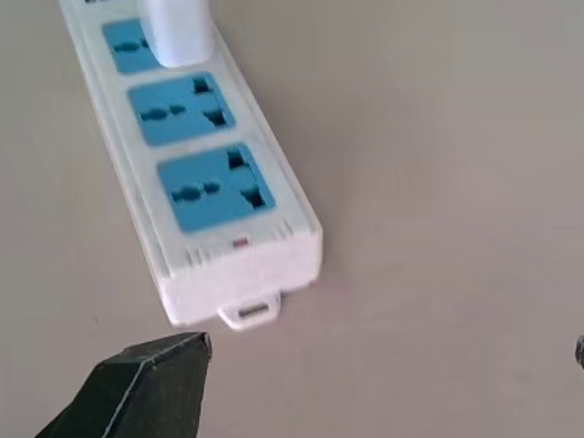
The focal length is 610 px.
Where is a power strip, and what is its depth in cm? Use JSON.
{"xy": [227, 227], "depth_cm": 20.4}
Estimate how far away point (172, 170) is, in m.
0.214
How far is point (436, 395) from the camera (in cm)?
22.0
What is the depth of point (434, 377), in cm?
22.4
